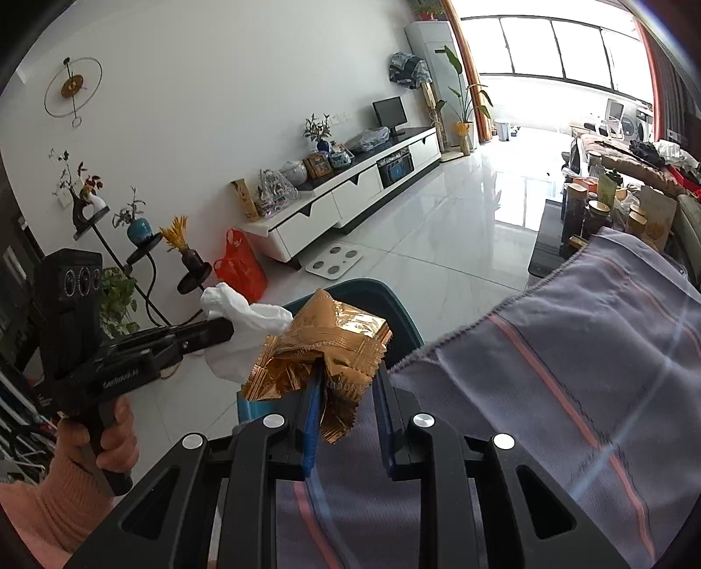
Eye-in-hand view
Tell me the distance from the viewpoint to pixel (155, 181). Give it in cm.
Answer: 112.9 centimetres
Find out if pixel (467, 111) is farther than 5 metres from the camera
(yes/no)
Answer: no
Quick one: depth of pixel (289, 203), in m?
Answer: 1.561 metres
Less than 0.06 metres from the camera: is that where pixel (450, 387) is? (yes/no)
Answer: no
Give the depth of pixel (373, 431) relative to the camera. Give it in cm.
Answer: 14.0 centimetres
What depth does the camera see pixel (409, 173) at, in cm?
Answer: 203.2 centimetres
